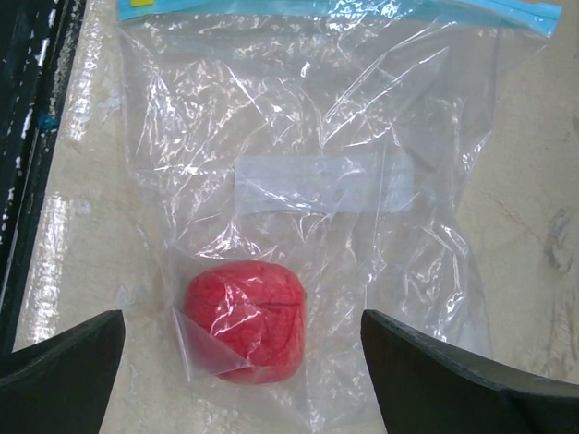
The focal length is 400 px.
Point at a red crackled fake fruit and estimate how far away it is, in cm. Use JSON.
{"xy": [245, 302], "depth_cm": 19.7}
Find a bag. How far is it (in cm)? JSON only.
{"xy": [310, 99], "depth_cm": 27.0}
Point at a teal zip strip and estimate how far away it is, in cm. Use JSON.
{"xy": [536, 16], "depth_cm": 22.0}
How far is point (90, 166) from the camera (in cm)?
24.4
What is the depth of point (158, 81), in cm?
25.4
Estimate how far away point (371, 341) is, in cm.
13.2
